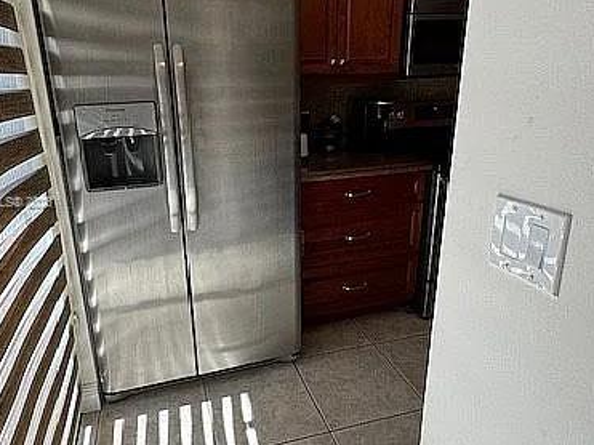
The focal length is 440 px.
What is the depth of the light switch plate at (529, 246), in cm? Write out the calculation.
Edge pixels: (544, 205), (529, 285)
Physical size: about 12.6 cm
Size in the image = sqrt((544 - 529)^2 + (285 - 205)^2) = 81 px
Depth = focal length * physical size / size in the image = 440 * 12.6 / 81 = 68.4 cm
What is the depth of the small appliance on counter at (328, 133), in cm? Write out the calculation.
Edge pixels: (330, 114), (329, 153)
Physical size: about 23.2 cm
Size in the image = sqrt((330 - 329)^2 + (153 - 114)^2) = 39 px
Depth = focal length * physical size / size in the image = 440 * 23.2 / 39 = 261.7 cm
